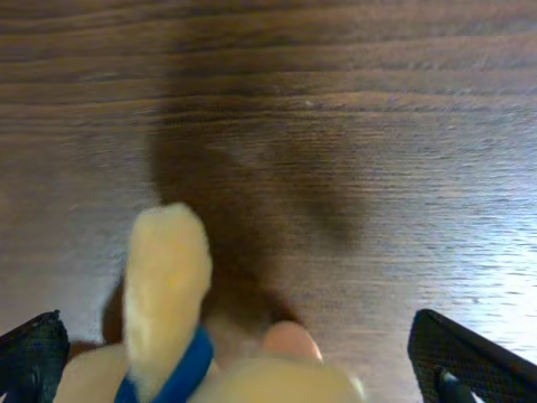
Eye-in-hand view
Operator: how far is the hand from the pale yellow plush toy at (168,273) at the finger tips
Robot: 2.4cm
